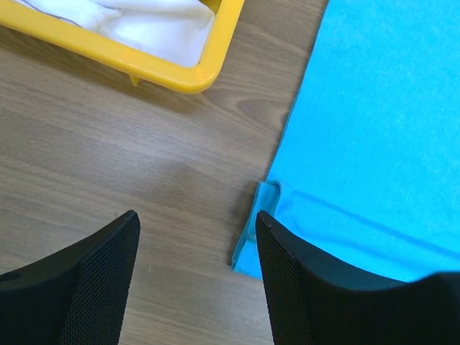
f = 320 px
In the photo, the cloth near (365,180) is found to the right of the gripper.
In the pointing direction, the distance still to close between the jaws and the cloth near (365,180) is 0.077 metres.
